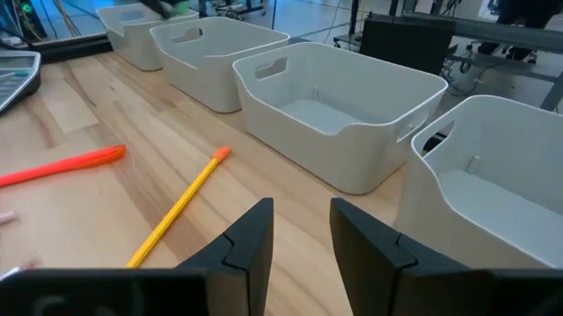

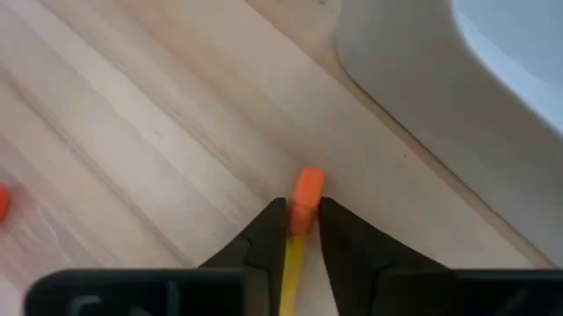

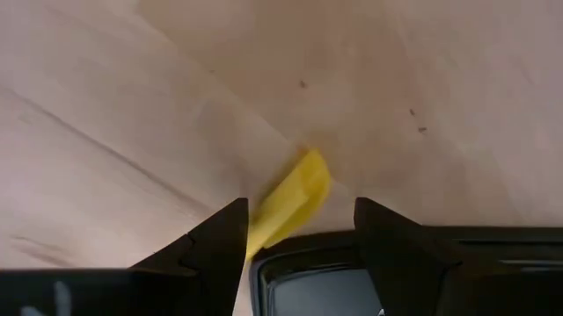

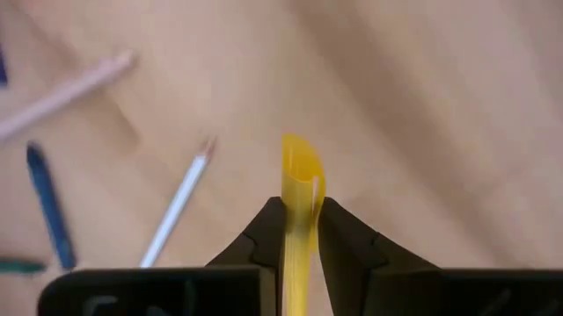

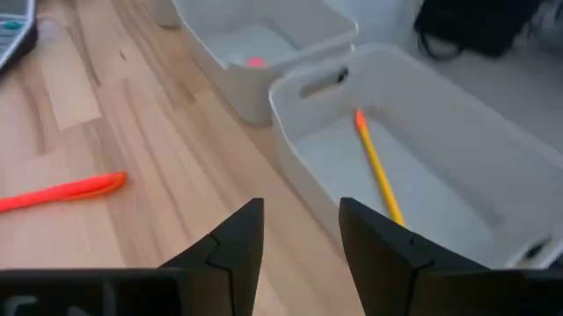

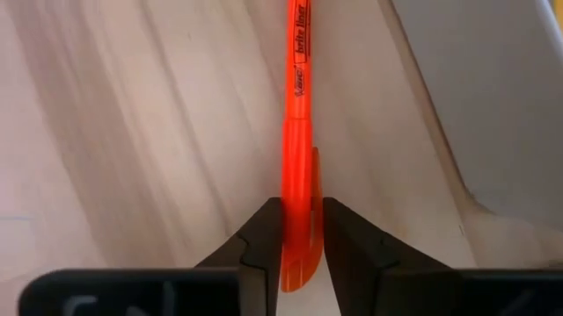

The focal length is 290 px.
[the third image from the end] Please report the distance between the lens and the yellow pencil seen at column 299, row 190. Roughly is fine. Approx. 0.10 metres.
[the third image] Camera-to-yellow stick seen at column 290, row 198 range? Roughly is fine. Approx. 0.11 metres.
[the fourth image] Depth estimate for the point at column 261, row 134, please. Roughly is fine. Approx. 0.17 metres.
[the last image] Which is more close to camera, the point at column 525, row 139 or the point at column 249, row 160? The point at column 525, row 139.
